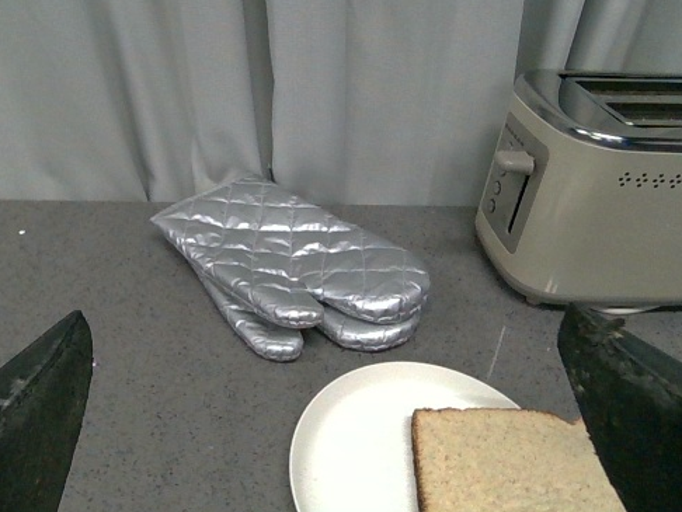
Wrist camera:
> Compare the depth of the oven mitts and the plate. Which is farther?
the oven mitts
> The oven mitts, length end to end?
roughly 28.1cm
